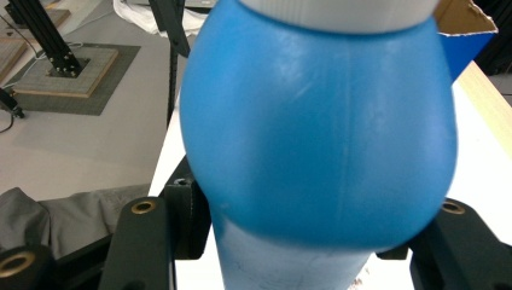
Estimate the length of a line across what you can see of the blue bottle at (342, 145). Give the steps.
Physical span ~ 5.6 cm
Opposite edges: (185, 145), (455, 145)
Apparent span = 455 - 185 = 270 px
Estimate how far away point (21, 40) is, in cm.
156.0
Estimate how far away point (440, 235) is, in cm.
6.2
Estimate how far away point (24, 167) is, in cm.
110.5
